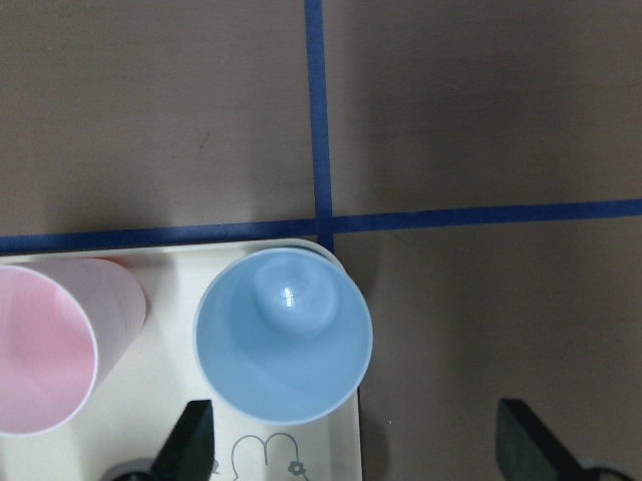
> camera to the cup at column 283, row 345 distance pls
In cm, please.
About 27.2cm
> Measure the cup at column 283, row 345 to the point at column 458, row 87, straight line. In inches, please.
About 7.1in
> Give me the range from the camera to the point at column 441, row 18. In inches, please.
About 10.4in
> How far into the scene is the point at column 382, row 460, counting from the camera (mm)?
About 295mm
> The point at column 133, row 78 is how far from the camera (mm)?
About 269mm
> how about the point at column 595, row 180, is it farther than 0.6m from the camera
No
